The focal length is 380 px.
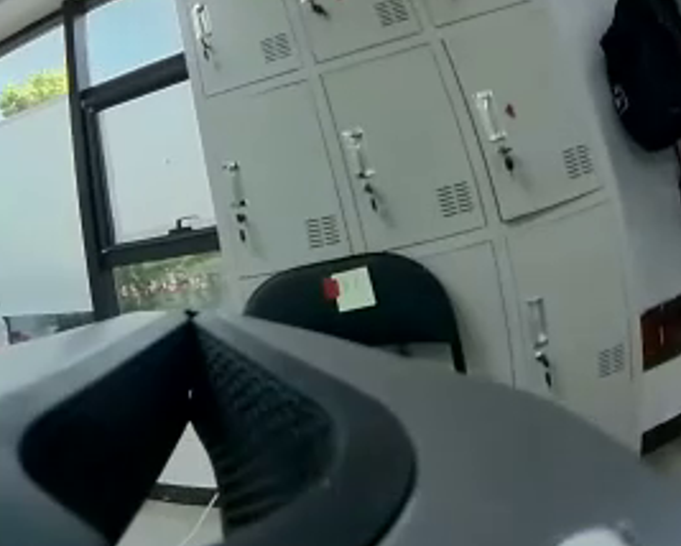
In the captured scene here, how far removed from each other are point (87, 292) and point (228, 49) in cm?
146.0

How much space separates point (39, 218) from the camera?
5.312 ft

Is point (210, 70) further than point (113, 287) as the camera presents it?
No

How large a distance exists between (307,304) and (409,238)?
0.829ft

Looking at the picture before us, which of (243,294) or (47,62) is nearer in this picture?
(243,294)

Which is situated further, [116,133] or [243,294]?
[116,133]

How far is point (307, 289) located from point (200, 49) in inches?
24.92

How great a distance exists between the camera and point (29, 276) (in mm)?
1676

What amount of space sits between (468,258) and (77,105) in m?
1.828

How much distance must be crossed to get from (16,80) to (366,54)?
220.5 cm

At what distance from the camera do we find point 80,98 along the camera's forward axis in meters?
1.475

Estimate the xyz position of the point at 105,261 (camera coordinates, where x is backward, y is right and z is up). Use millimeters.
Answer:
(-1626, -1077, -9)

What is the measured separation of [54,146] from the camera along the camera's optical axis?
1.560 meters

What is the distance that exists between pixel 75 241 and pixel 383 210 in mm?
1579

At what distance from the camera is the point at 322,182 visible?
2.757 ft

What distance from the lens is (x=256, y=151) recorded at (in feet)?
2.727

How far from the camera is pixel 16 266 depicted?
65.98 inches

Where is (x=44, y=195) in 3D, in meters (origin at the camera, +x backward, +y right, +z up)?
(-1.598, -1.517, 0.309)

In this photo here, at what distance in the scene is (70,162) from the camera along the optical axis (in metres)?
1.566

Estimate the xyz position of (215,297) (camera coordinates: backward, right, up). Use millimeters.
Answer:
(-1684, -530, -124)

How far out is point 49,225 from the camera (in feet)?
5.328
